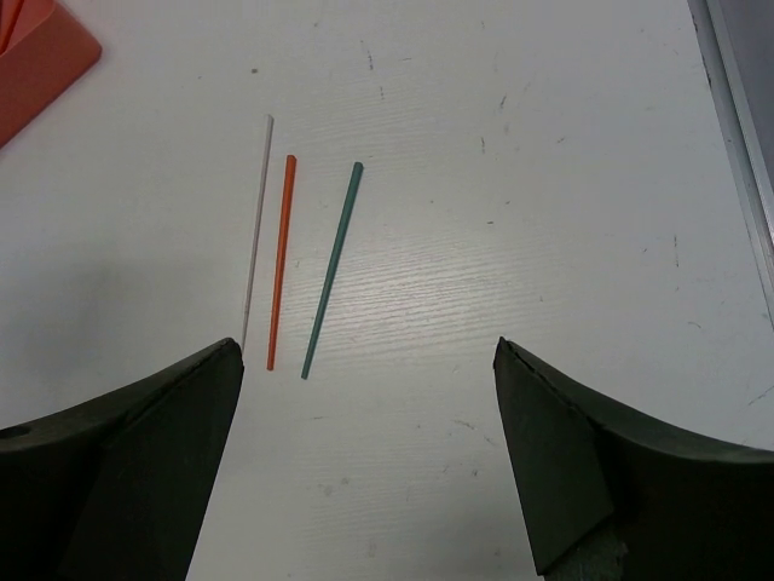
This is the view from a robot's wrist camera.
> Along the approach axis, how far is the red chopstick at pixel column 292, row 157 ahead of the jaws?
27.9 cm from the fingertips.
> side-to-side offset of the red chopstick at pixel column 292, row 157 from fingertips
8.0 cm left or so.
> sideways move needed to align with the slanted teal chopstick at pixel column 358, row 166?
2.0 cm left, roughly.
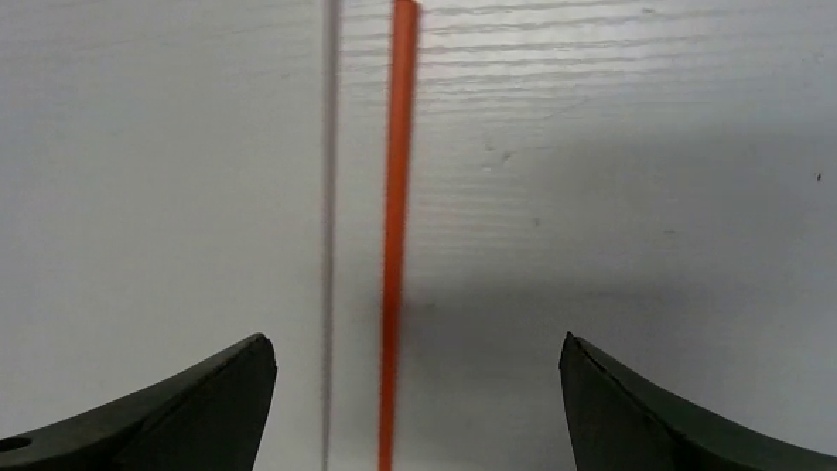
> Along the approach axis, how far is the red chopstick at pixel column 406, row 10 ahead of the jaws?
9.1 cm from the fingertips.
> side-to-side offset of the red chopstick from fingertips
0.5 cm left or so.
